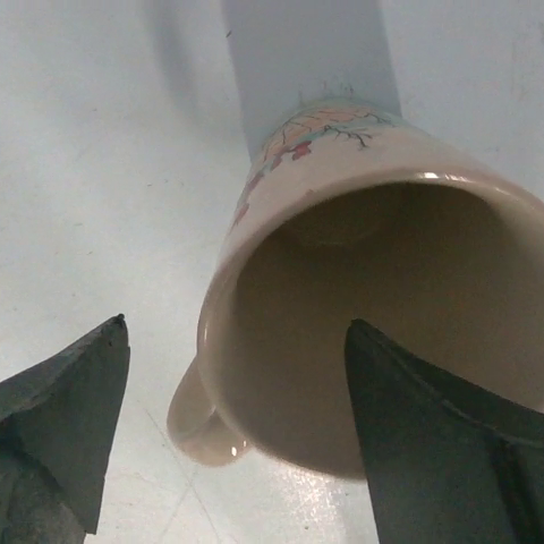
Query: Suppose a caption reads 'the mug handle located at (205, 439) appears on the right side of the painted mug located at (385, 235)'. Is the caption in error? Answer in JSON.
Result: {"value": "yes"}
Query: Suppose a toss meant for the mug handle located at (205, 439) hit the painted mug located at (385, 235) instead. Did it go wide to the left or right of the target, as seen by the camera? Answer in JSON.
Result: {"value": "right"}
